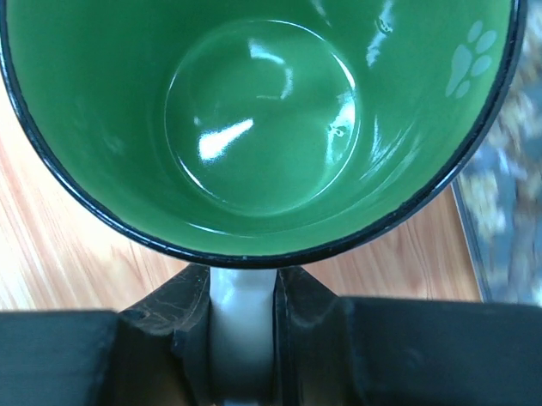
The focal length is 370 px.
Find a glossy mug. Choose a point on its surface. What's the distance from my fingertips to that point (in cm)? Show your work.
Where the fingertips would meet: pixel (229, 248), depth ≈ 14.9 cm
Glossy mug: pixel (252, 128), depth ≈ 15.3 cm
Ahead = object depth − fingertip depth = 15.3 − 14.9 = 0.4 cm
Right of the fingertips ≈ 0.9 cm
Down from the fingertips ≈ -4.9 cm
Total distance = √(ahead² + right² + down²) = √(0.4² + 0.9² + (-4.9)²) = 5.0 cm
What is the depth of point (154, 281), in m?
0.258
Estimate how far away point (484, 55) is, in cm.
7.8
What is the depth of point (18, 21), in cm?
8.3
